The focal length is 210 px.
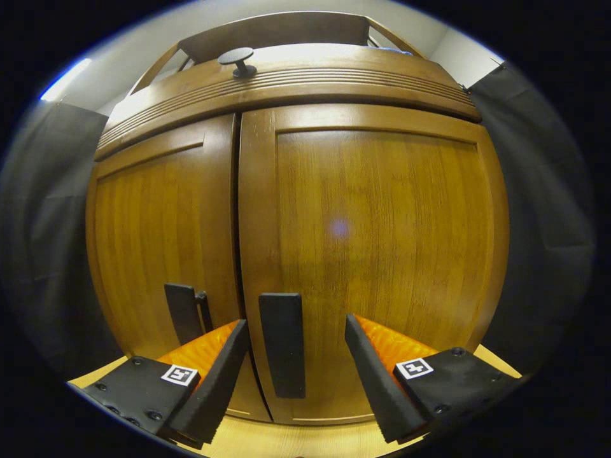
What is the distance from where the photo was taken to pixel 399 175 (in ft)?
0.501

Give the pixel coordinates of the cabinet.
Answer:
[295,76]

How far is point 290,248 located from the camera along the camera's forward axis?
16.0 cm

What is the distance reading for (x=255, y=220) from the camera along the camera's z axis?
0.162m

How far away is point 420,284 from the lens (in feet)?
0.499

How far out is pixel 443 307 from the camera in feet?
0.492

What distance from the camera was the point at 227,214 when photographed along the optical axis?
166mm

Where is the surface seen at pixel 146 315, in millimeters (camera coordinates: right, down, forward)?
(-200, 126, 177)

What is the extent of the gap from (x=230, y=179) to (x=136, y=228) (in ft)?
0.447

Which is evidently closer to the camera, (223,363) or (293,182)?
(223,363)

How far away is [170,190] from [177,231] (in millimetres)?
49

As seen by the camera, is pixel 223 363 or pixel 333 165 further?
pixel 333 165

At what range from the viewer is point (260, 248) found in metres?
0.162

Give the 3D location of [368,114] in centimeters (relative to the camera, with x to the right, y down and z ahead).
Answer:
(5.9, -11.8, 15.3)

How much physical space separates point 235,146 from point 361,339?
0.655 ft

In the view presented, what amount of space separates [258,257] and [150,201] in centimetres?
14.2

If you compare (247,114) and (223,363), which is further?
(247,114)

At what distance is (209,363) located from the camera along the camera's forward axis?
0.074m
